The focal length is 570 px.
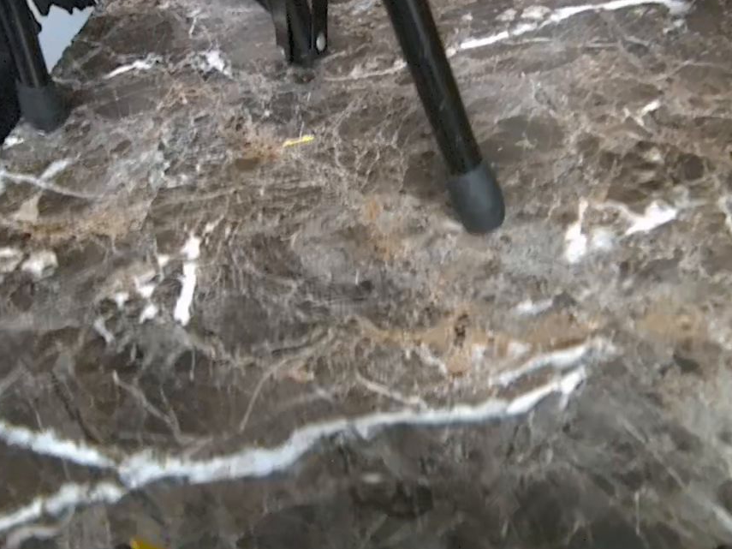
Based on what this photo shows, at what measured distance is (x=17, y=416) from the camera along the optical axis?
21.7 centimetres

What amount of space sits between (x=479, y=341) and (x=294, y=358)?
0.06 m

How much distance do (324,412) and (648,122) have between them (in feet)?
0.54

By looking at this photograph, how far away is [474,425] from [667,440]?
0.06m

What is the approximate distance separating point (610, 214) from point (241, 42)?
0.22 m

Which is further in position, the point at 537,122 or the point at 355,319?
the point at 537,122

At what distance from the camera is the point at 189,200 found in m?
0.26

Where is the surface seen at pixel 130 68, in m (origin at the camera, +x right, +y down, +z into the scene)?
(-0.126, -0.106, 0.327)

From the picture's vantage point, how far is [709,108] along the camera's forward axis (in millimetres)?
217

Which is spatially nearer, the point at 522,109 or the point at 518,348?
the point at 518,348

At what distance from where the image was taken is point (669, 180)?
0.20m

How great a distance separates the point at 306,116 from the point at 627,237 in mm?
153

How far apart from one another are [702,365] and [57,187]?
10.86 inches

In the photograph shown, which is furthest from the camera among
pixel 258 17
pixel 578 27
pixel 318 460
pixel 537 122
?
pixel 258 17

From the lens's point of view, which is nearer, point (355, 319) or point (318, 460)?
point (318, 460)

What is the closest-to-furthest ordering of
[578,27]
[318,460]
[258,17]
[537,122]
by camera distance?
[318,460] < [537,122] < [578,27] < [258,17]

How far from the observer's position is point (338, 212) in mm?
234

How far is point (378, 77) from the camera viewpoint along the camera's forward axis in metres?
0.28

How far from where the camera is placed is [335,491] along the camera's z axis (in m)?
0.17

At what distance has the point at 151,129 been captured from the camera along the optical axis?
291 millimetres

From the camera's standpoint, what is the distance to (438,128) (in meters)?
0.19

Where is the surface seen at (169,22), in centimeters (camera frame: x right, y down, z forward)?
(-11.2, -13.8, 34.6)

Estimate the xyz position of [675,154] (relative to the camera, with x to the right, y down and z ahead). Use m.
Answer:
(0.120, -0.044, 0.209)
